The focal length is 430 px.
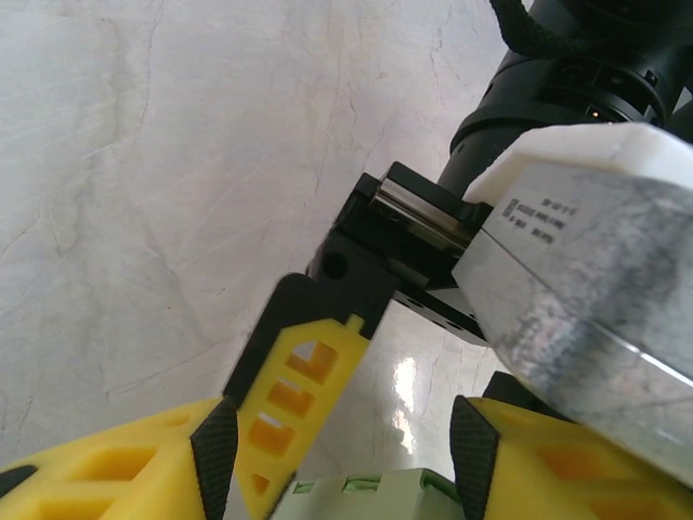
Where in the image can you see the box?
(363,496)

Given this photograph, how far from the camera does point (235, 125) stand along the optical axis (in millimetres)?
240

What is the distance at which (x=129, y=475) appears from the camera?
0.231 ft

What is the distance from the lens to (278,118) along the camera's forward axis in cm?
25.5

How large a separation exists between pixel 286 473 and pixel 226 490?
0.87 inches

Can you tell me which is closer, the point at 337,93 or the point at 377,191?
the point at 377,191

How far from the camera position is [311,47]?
299 mm

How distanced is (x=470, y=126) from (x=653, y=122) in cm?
5.2

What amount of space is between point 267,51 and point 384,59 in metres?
0.096

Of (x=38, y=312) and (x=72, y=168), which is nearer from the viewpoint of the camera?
(x=38, y=312)

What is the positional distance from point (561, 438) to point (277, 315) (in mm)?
61

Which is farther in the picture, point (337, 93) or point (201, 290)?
point (337, 93)

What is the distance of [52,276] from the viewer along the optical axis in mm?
168

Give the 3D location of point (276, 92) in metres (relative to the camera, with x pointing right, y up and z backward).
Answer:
(-0.040, 0.105, -0.265)

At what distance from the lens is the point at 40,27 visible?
223 millimetres

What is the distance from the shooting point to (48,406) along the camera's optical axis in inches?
5.84

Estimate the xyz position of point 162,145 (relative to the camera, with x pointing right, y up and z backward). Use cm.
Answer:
(-9.1, 5.9, -21.6)

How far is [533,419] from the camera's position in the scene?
0.251 feet
